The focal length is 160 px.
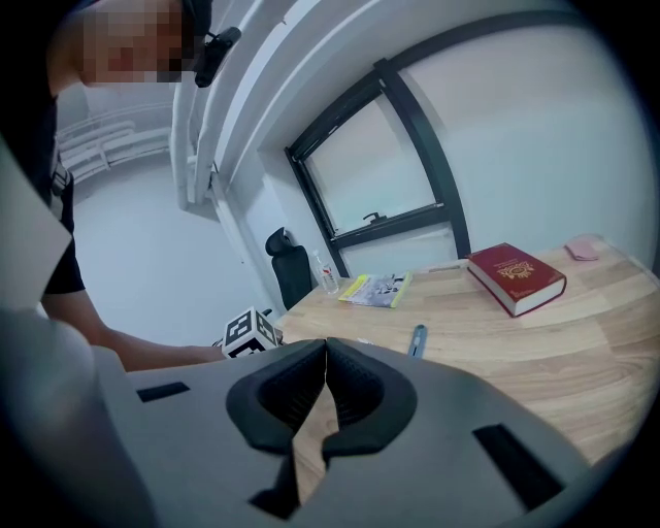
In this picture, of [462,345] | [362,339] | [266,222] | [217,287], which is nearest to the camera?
[462,345]

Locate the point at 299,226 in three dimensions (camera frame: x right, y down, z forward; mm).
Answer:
(-207, -270, 1159)

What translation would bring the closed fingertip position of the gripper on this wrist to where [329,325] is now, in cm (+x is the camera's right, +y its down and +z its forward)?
(1.7, 17.8, 43.2)

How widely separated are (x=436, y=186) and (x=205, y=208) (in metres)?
2.161

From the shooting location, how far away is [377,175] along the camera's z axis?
0.892 metres

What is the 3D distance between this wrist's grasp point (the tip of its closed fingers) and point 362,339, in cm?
35.5

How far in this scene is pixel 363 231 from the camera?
109.6 centimetres

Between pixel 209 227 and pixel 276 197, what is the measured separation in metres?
1.051

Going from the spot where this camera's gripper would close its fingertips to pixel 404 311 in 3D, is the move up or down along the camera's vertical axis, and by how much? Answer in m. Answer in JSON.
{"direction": "down", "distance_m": 0.099}

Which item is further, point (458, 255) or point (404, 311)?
point (458, 255)

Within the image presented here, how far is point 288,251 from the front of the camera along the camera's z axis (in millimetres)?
1132

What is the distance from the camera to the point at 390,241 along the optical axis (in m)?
1.034

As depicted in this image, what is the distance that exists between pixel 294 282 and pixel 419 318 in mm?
928

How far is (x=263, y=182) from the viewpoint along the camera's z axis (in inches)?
42.81

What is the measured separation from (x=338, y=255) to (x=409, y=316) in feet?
3.201

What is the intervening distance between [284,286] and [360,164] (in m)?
1.102

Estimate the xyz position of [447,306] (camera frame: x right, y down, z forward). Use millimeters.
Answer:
(331, 124, 355)

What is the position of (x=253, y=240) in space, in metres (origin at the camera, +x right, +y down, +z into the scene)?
(-0.801, -0.228, 1.595)

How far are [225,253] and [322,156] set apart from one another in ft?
4.616

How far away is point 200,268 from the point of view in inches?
53.88

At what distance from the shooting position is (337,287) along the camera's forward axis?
0.791m

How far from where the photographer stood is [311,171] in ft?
3.872

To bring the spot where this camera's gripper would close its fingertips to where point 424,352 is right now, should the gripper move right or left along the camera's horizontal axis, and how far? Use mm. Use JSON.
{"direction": "right", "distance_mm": 219}

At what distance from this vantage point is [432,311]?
14.52 inches

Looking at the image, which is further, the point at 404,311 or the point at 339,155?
the point at 339,155

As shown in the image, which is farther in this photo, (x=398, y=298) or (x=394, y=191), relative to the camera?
(x=394, y=191)

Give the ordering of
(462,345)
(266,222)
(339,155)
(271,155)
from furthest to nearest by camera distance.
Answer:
1. (266,222)
2. (271,155)
3. (339,155)
4. (462,345)
